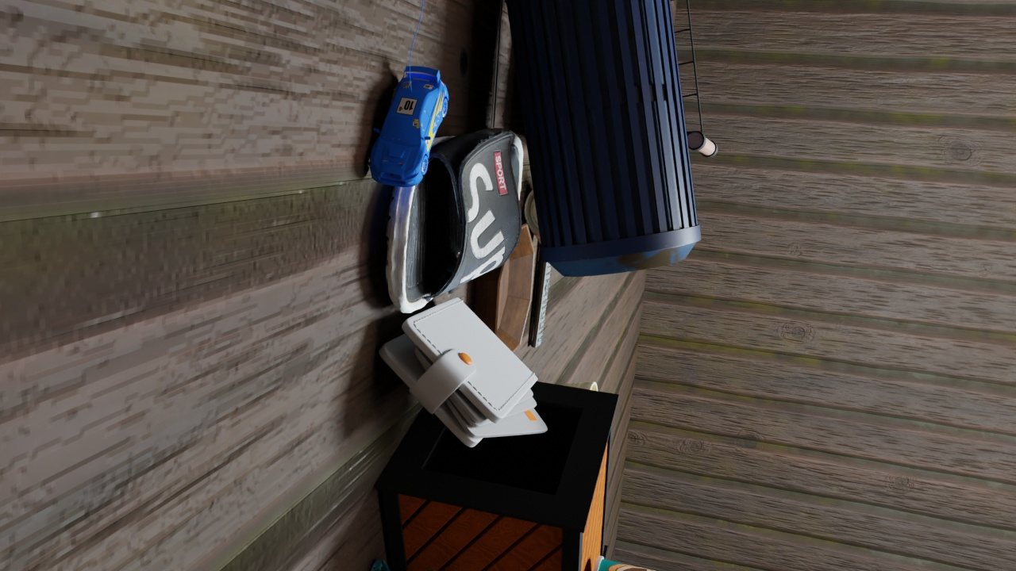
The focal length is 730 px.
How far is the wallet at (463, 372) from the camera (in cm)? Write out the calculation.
Opposite edges: (421, 311), (542, 433)
True span across the line of sight ≈ 11.6 cm
Span in pixels = sqrt((542 - 421)^2 + (433 - 311)^2) = 172 px
Depth = focal length * true span / span in pixels = 730 * 11.6 / 172 = 49.2 cm
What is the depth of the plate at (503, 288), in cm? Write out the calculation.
Opposite edges: (522, 226), (522, 339)
True span across the line of sight ≈ 10.7 cm
Span in pixels = 339 - 226 = 113 px
Depth = focal length * true span / span in pixels = 730 * 10.7 / 113 = 69.1 cm
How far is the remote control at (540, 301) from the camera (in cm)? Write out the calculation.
Opposite edges: (540, 243), (530, 347)
True span across the line of sight ≈ 12.6 cm
Span in pixels = sqrt((540 - 530)^2 + (347 - 243)^2) = 104 px
Depth = focal length * true span / span in pixels = 730 * 12.6 / 104 = 88.4 cm
